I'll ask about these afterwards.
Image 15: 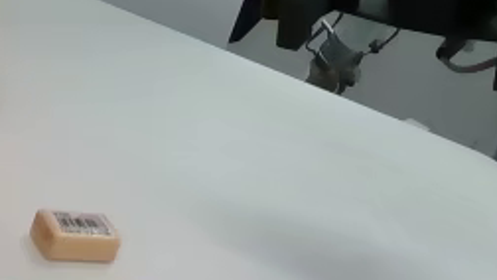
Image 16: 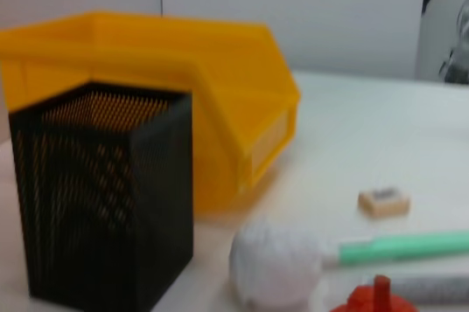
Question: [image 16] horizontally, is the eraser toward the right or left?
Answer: right

